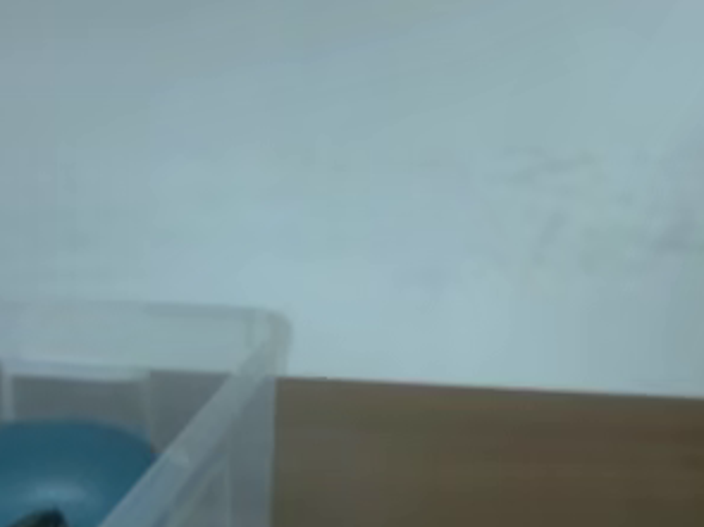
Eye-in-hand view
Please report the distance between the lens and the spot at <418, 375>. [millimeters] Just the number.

655

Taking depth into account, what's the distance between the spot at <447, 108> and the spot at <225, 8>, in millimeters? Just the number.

178

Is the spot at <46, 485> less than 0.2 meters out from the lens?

no

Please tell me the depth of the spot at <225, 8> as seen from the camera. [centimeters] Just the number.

58.5

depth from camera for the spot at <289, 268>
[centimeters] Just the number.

65.0

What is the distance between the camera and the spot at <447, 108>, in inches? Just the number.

22.6

